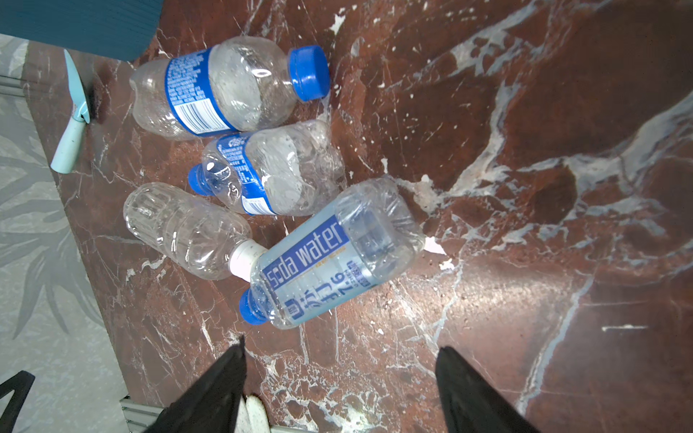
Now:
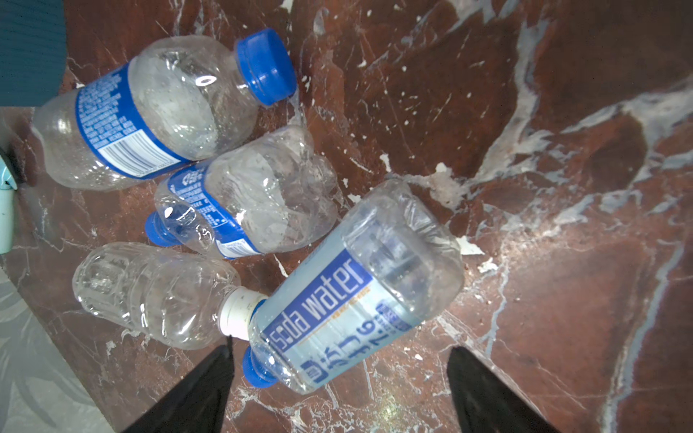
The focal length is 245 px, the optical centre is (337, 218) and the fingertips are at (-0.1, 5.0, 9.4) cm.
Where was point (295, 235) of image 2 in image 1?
[302, 202]
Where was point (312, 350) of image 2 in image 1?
[295, 290]
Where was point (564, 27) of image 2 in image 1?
[530, 92]
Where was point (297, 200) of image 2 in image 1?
[309, 176]
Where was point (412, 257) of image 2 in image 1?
[379, 231]
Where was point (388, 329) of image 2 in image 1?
[353, 282]
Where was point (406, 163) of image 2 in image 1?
[399, 169]
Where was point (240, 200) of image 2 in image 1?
[268, 166]
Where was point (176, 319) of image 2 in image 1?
[198, 249]
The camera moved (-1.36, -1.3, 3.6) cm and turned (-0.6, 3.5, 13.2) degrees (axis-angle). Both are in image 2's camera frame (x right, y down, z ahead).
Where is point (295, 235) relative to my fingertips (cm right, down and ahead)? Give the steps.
In image 1: (302, 202)
Lens distortion: small, but non-square pixels can throw off triangulation
Estimated depth ≈ 12.2 cm
Right of the camera = (x − centre x) × depth ÷ focal length = (295 − 337) × 12.2 ÷ 245 = -2.1 cm
Down from the camera = (y − centre y) × depth ÷ focal length = (235 − 218) × 12.2 ÷ 245 = 0.8 cm
Offset = (right, down, depth) − fingertips = (-2.1, 0.8, 12.2) − (-0.1, 5.0, 9.4) = (-2.0, -4.2, 2.8) cm
Between the fingers? no
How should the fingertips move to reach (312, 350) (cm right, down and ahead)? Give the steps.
In image 1: (295, 290)
Lens distortion: small
Corrected for the turn = (295, 290) rotated by (0.6, -3.5, -13.2) degrees = (297, 297)
Disparity in y = 297 − 350 = -53 px
Pixels from centre = 297 − 218 = 79 px
Depth = (focal length × move down − pixels from centre × move ahead) ÷ disparity = (245 × (-1.3) − 79 × 3.6) ÷ (-53) = (-318.5 − 284.4) ÷ (-53) = -602.9 ÷ (-53) = 11.4 cm
Right of the camera ≈ -1.2 cm
Down from the camera ≈ 5.8 cm
Offset = (right, down, depth) − fingertips = (-1.2, 5.8, 11.4) − (-0.1, 5.0, 9.4) = (-1.1, 0.8, 2.0) cm
Between the fingers? maybe
